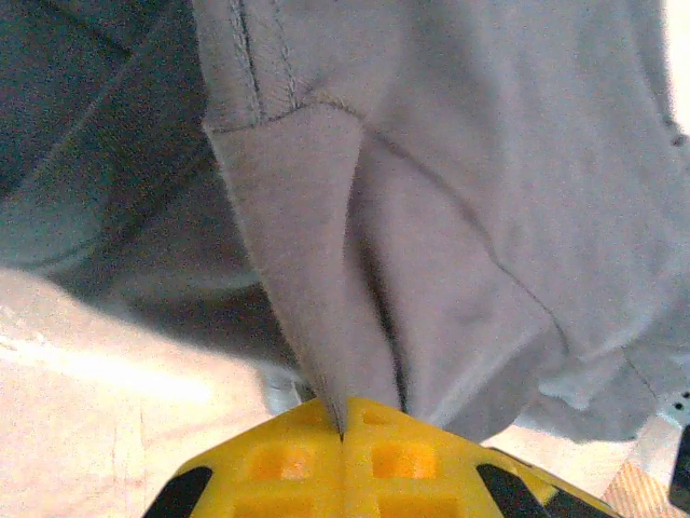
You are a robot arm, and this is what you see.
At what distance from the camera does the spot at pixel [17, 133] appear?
96 mm
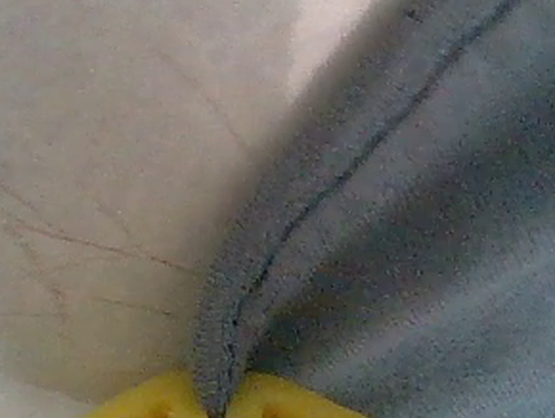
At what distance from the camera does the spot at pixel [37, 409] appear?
91 mm
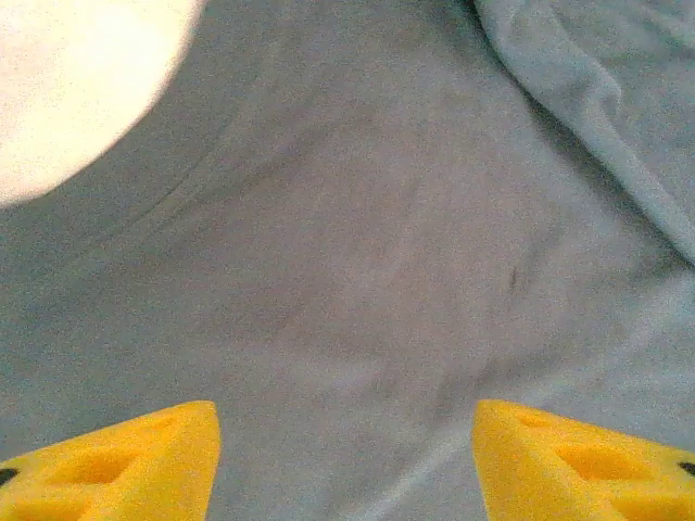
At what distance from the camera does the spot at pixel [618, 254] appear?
233 mm
